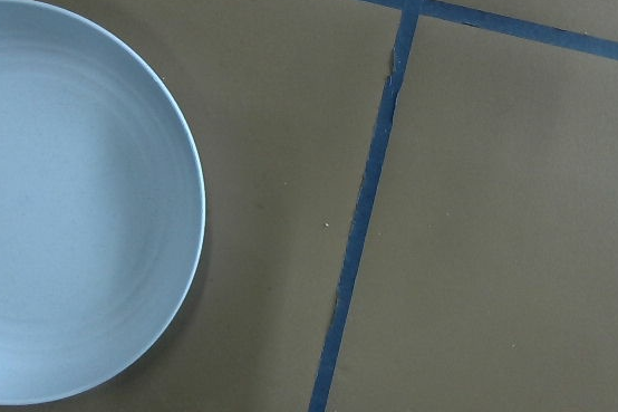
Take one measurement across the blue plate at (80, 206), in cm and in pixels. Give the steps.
Physical size ~ 20.3 cm
Edges: (98, 26), (98, 384)
Apparent size = 384 - 26 = 358 px
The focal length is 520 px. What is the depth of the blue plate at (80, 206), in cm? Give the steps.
Distance = focal length * physical size / apparent size = 520 * 20.3 / 358 = 29.5 cm
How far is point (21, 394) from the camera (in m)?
0.295
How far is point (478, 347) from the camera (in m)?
0.319
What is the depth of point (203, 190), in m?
0.297
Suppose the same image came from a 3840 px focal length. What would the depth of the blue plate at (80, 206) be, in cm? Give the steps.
Distance = focal length * physical size / apparent size = 3840 * 20.3 / 358 = 217.7 cm
